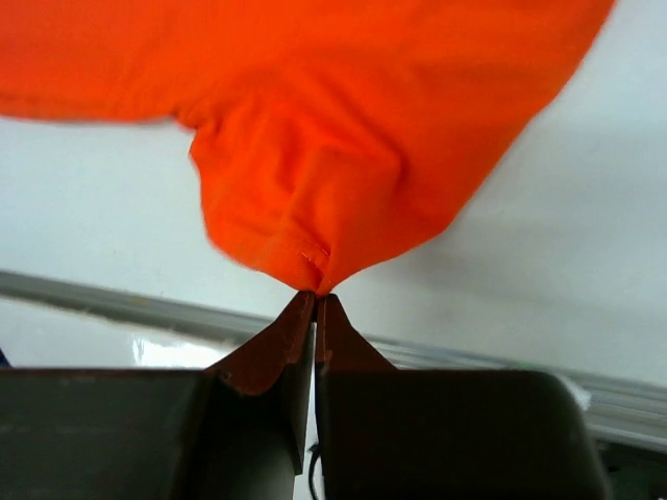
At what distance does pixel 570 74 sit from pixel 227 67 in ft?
0.53

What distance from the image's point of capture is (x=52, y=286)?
1.169ft

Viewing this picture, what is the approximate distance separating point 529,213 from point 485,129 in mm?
50

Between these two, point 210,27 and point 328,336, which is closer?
point 328,336

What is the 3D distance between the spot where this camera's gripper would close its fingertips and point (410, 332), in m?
0.14

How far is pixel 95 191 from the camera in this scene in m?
0.28

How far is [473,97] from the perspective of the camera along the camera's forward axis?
7.23 inches

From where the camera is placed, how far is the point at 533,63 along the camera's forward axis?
170 millimetres

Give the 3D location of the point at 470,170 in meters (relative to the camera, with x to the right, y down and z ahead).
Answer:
(0.067, -0.042, 0.201)

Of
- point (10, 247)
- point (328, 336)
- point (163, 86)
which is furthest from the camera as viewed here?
point (10, 247)

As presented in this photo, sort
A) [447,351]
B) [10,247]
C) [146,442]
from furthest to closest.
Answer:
[10,247]
[447,351]
[146,442]

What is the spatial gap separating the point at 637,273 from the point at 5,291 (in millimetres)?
498

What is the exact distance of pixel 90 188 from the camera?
0.933 feet

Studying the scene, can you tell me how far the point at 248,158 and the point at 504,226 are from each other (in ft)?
0.47

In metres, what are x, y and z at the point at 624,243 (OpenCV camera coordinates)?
(0.144, -0.006, 0.200)

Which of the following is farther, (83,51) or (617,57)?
(83,51)

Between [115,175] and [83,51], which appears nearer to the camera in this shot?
[83,51]

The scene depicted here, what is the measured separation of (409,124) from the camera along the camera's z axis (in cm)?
19.5

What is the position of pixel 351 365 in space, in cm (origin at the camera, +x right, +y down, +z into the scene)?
(0.4, 2.2, 8.1)

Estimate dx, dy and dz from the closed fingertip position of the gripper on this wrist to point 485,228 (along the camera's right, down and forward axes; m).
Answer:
(0.087, -0.031, 0.067)

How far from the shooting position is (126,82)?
23.3cm

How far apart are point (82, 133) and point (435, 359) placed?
0.903ft

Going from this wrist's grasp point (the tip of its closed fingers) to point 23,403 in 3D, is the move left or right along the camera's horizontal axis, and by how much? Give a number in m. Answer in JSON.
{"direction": "left", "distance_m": 0.019}

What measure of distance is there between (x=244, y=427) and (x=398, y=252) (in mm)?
184

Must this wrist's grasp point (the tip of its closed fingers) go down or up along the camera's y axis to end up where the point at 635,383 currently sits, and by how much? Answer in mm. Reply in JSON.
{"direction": "down", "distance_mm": 59}

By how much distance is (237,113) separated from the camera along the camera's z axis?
0.22 m

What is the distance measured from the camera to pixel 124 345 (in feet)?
1.20
